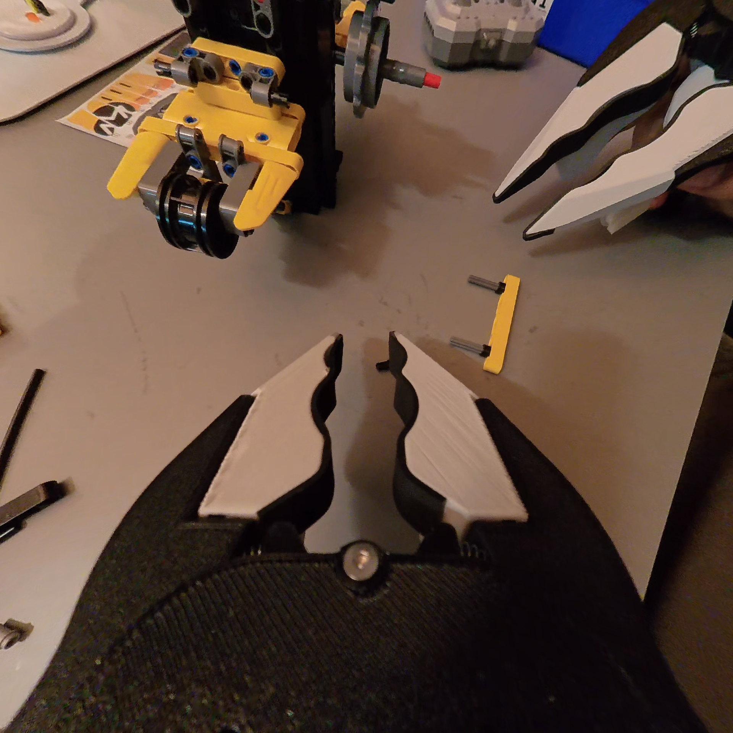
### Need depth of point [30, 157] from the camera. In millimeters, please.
221

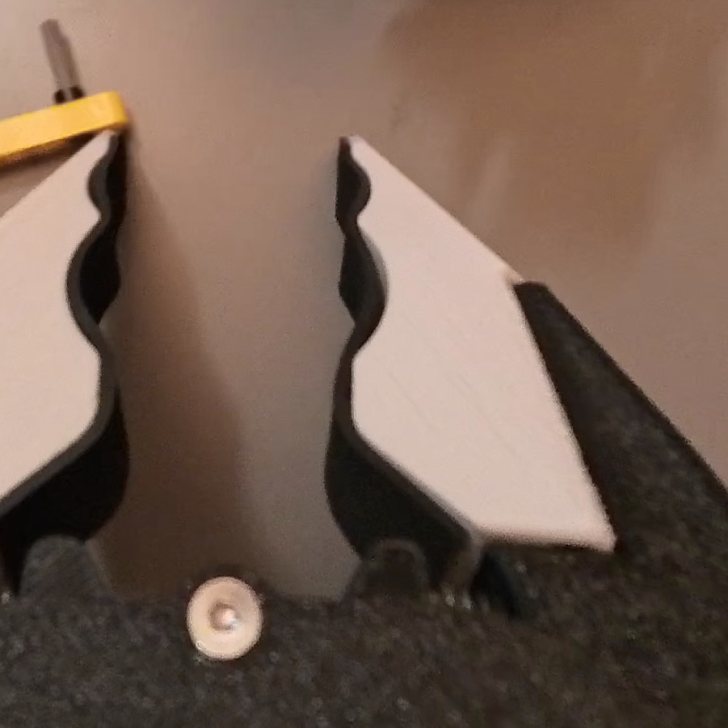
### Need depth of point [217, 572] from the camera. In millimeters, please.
146

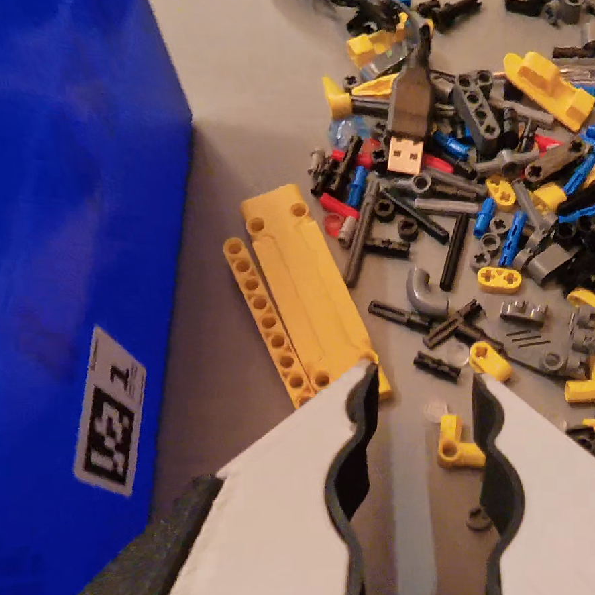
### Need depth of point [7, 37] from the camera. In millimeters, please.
136

